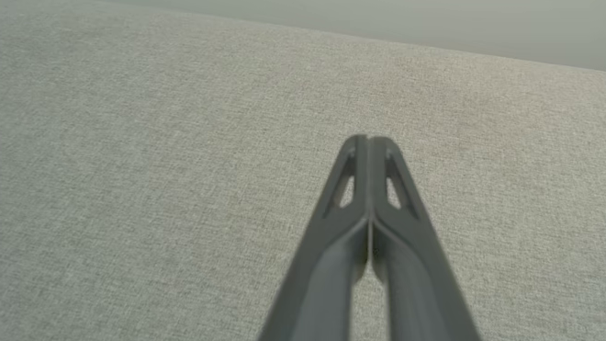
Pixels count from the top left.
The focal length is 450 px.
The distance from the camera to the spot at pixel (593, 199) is 275 mm.
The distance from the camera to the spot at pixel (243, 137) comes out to 316 mm.
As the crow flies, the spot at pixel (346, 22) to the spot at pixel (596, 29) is 345 mm.
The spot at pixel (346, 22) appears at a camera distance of 650 mm.
